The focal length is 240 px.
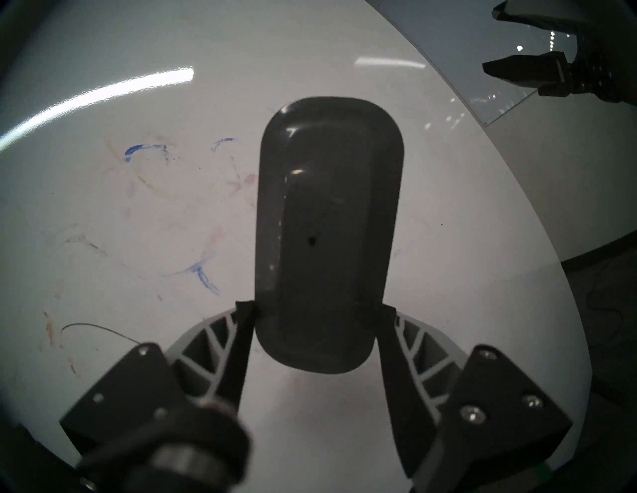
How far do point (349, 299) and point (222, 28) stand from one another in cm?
35.2

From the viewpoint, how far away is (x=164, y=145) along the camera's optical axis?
0.173 meters

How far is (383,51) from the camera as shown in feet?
1.448

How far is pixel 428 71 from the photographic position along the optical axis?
52.3cm

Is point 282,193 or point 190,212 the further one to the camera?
point 190,212

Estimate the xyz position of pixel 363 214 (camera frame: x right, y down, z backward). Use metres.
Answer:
(0.020, -0.013, -0.106)

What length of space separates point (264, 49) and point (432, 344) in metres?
0.352

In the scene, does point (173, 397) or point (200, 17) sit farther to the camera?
point (200, 17)

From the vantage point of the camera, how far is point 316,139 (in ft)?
0.332

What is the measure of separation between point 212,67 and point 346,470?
377mm

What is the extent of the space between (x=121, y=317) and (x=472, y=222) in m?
0.424

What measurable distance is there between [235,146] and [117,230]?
0.375ft

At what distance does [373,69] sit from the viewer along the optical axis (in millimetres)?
383

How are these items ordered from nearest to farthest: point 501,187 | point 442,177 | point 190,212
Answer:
point 190,212, point 442,177, point 501,187

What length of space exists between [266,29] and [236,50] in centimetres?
8.7

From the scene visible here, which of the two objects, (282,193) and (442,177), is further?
(442,177)

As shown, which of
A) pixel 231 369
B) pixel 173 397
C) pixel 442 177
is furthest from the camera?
pixel 442 177

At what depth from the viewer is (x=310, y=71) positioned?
0.296 meters

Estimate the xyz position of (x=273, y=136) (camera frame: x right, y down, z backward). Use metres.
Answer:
(-0.019, -0.047, -0.103)

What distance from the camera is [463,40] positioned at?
51.23 inches

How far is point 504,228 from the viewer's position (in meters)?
0.401

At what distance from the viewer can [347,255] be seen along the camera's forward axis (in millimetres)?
104

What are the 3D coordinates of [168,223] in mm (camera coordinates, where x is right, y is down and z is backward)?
(-101, -15, -157)
